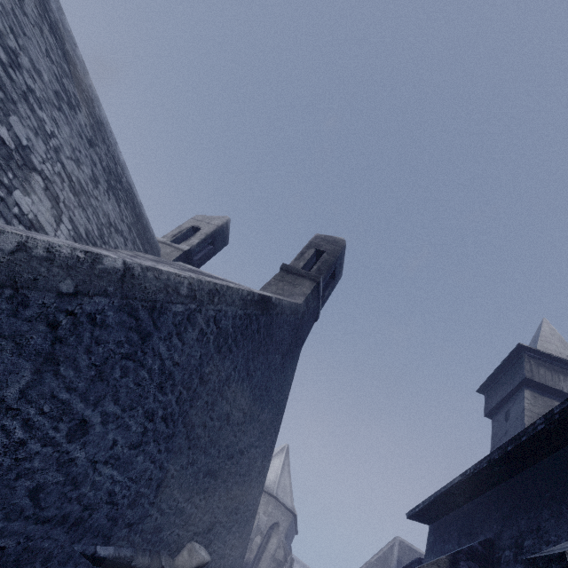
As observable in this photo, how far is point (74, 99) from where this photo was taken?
6.00 metres

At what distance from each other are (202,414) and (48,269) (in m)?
3.41

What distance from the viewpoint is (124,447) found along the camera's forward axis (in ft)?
10.1

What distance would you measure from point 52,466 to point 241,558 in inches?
376

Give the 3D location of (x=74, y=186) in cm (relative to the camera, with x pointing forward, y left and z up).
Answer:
(493, 363, 169)

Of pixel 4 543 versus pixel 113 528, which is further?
pixel 113 528

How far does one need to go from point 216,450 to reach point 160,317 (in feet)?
13.1

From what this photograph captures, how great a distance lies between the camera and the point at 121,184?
789 cm

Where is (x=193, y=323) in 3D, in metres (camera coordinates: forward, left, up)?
(3.43, 1.09, -0.48)

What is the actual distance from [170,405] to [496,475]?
21.5 feet

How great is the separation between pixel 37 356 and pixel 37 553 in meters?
2.09

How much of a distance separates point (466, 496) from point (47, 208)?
10335 mm

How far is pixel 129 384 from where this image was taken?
111 inches

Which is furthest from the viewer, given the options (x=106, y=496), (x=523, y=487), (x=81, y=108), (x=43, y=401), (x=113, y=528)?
(x=81, y=108)

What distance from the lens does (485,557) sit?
5.34 m

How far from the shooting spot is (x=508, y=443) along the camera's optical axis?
198 inches

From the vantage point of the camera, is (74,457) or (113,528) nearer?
(74,457)

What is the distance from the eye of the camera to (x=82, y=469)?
2656 mm

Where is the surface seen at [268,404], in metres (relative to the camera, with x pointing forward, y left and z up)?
(7.48, 0.41, -3.17)

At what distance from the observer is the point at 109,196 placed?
657 cm

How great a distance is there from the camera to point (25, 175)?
11.9ft

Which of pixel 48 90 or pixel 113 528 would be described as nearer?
pixel 113 528

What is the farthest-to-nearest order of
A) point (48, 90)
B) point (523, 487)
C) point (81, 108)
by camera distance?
1. point (81, 108)
2. point (523, 487)
3. point (48, 90)
